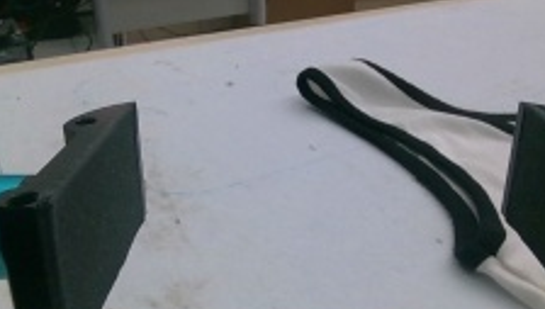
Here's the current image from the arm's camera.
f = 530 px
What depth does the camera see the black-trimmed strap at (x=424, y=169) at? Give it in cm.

25.0

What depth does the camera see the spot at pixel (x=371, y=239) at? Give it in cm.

21.0

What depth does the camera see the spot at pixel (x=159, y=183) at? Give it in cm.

24.6

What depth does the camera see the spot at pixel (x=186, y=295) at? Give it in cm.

18.4

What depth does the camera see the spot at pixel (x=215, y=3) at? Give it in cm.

175.8

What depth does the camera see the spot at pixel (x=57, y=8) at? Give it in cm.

224.6

